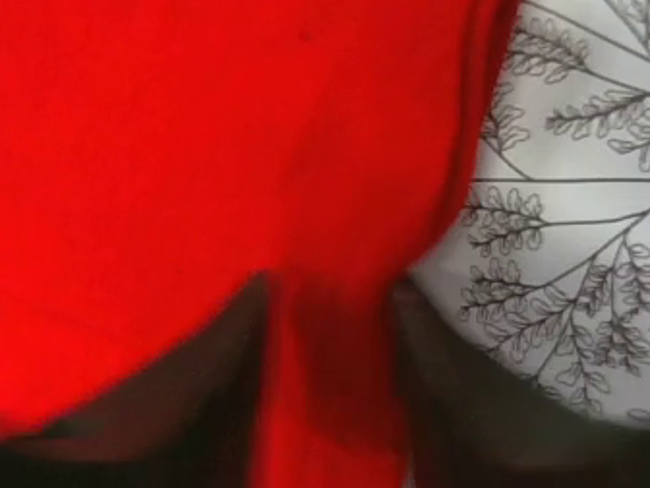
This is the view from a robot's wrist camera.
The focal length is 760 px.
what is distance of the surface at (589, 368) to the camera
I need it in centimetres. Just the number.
14.3
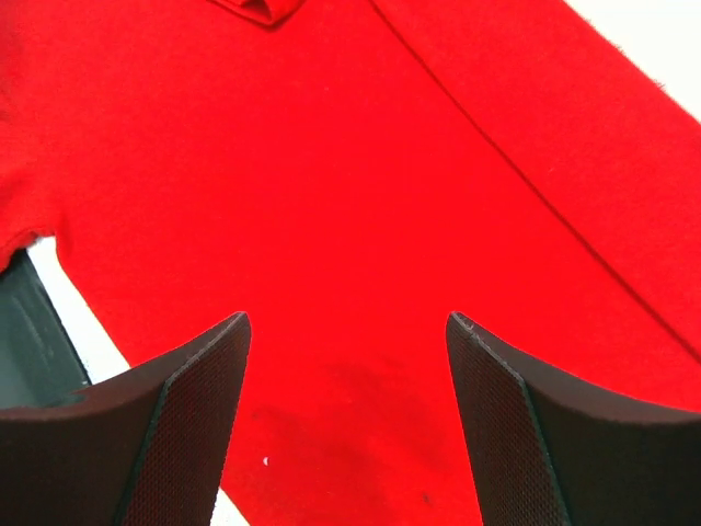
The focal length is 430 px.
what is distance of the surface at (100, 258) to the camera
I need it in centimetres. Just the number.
28.0
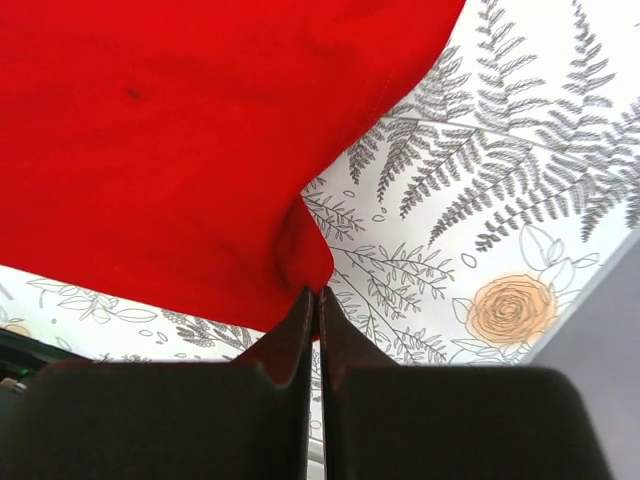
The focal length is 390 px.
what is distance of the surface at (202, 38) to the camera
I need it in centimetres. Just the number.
13.7
